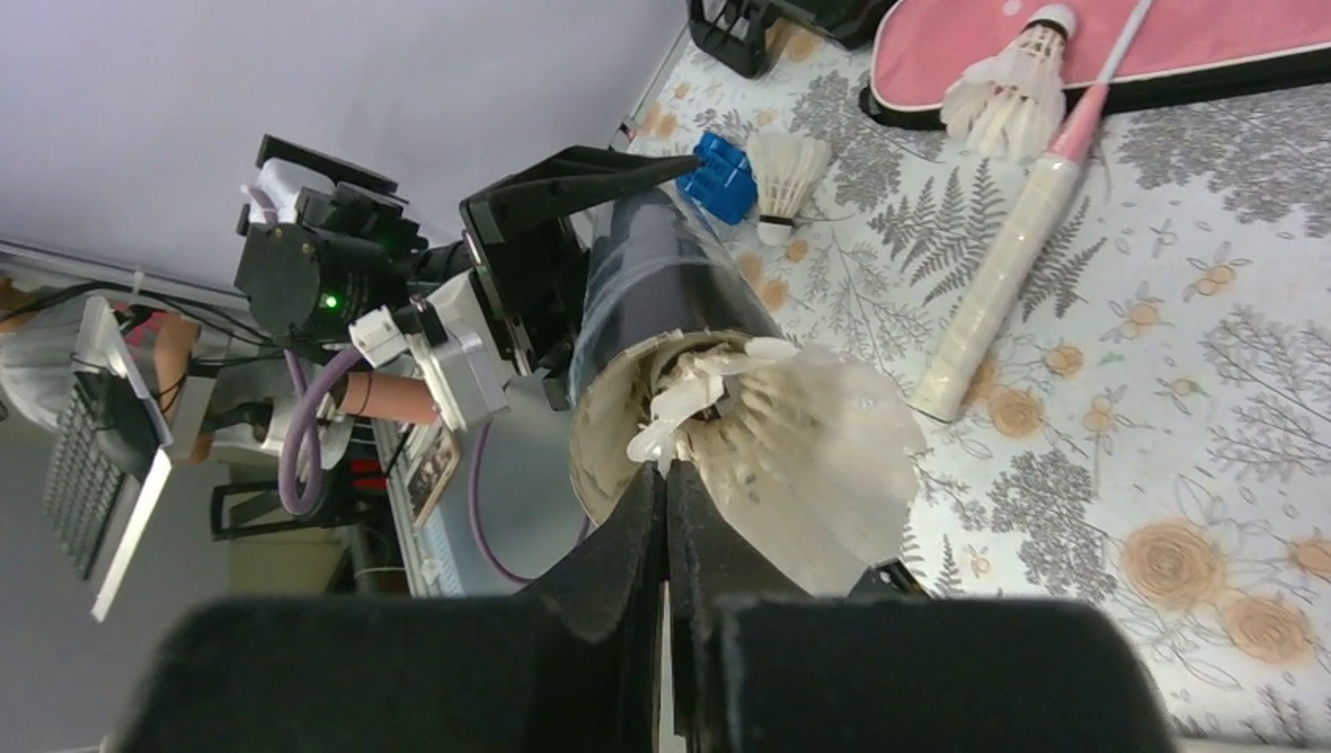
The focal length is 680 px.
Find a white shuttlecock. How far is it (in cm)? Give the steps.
Location: (1005, 105)
Edge pixels: (996, 55), (1056, 129)
Span in the image = √((1056 − 996)² + (129 − 55)²) = 95 px
True span ≈ 5.2 cm
Depth = focal length × true span / span in the image = 680 × 5.2 / 95 = 37.2 cm
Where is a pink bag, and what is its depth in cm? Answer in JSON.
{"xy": [1217, 47], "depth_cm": 34.1}
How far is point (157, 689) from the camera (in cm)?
3.2
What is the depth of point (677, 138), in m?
0.680
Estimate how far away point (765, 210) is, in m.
0.534
